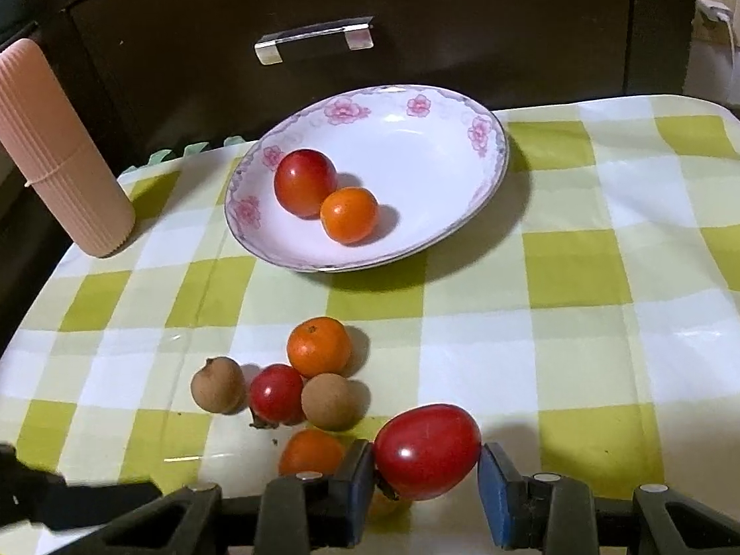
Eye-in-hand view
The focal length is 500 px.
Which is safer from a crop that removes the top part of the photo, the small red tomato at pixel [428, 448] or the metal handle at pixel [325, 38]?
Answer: the small red tomato
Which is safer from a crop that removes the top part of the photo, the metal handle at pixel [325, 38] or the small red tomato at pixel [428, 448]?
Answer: the small red tomato
